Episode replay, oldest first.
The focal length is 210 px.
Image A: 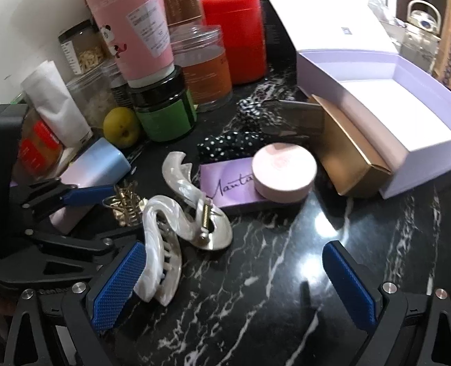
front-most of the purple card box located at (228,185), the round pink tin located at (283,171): the round pink tin
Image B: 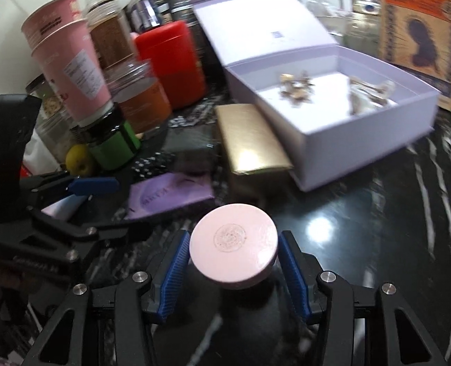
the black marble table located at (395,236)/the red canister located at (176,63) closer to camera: the black marble table
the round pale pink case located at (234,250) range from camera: 4.2 in
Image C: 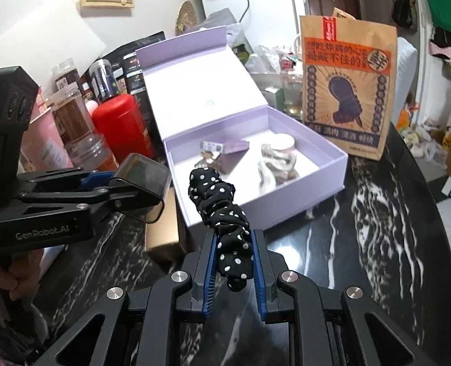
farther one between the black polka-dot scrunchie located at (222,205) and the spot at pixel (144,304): the black polka-dot scrunchie located at (222,205)
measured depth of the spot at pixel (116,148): 15.2 in
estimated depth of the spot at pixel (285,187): 9.3 in
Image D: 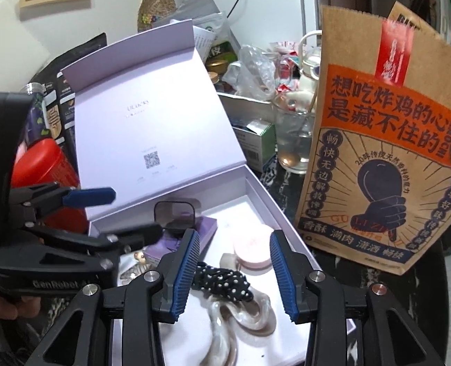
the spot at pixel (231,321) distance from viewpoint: 6.4 in
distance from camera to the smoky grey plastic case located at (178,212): 9.2 in
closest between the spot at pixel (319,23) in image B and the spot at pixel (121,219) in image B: the spot at pixel (121,219) in image B
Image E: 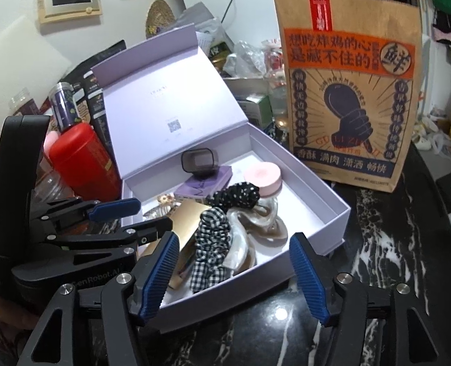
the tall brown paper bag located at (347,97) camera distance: 7.4 in
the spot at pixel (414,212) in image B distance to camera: 5.1 in
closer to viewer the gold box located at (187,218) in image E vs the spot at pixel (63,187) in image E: the gold box located at (187,218) in image E
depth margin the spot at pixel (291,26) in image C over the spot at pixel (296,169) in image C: 18.4 in
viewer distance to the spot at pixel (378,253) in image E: 7.1 in
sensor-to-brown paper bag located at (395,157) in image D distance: 4.5 in
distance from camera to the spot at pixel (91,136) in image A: 10.9 in
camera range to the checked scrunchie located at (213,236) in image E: 8.2 in
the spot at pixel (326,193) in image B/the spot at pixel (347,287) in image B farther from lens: the spot at pixel (326,193) in image B
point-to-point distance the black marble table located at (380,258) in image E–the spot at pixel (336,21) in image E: 9.7 in
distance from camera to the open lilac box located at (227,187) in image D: 11.1 in
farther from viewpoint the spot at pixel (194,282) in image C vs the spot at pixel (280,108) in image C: the spot at pixel (280,108) in image C
